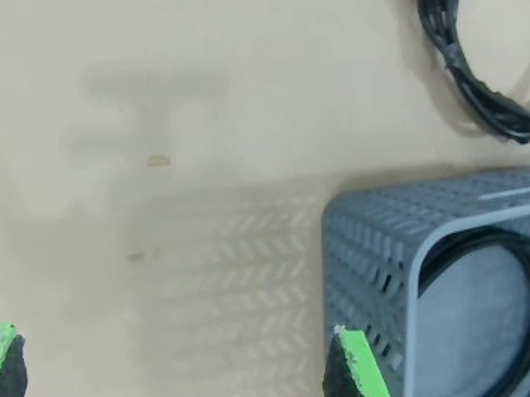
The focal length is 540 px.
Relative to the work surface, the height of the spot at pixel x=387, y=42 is 0mm.
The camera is 312mm above the work surface.
